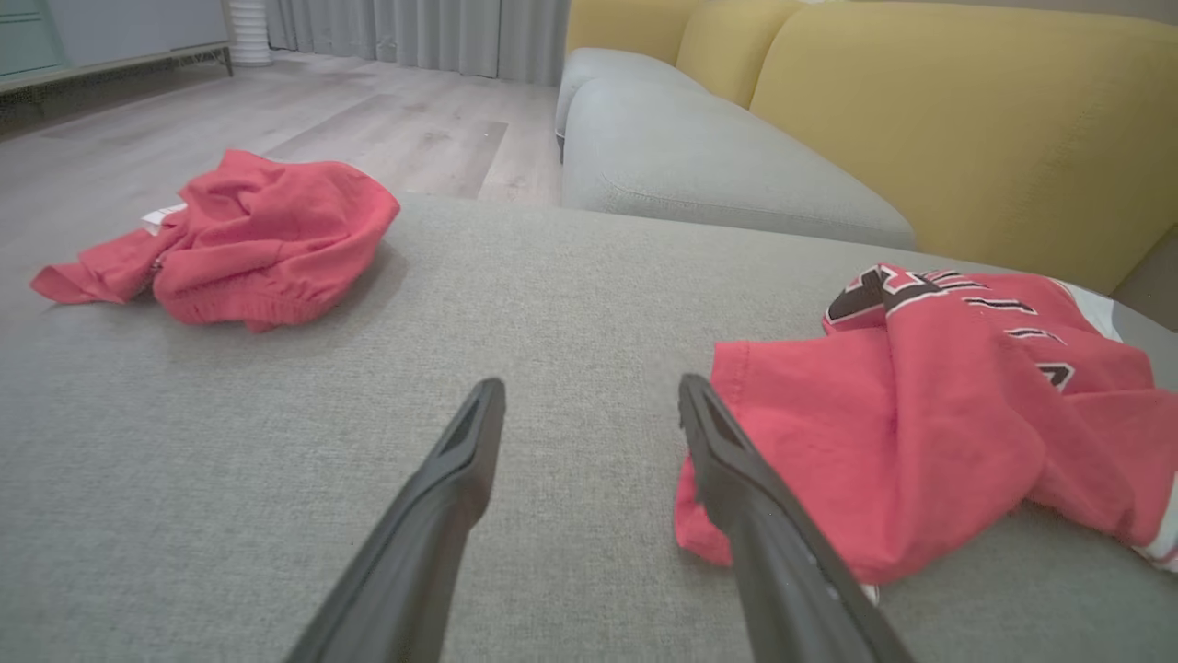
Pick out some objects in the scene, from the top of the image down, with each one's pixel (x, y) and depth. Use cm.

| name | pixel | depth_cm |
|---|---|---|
| gray curtain | [515, 40] | 321.4 |
| white ribbed vase | [250, 47] | 255.4 |
| yellow gray sofa | [1044, 142] | 59.9 |
| red cloth garment | [261, 243] | 22.2 |
| red cloth garment | [930, 405] | 20.2 |

